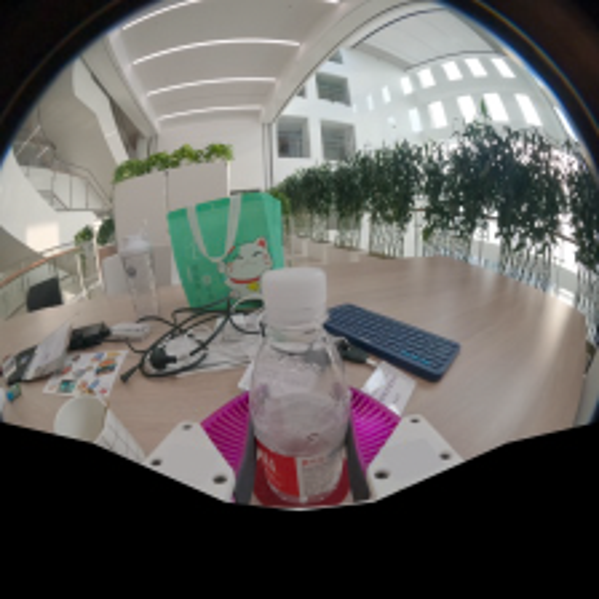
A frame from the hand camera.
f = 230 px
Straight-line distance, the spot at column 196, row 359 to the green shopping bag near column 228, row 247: 24.8 cm.
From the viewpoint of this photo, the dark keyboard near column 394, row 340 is 33.7 cm away.
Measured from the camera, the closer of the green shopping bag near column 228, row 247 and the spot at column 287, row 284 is the spot at column 287, row 284.
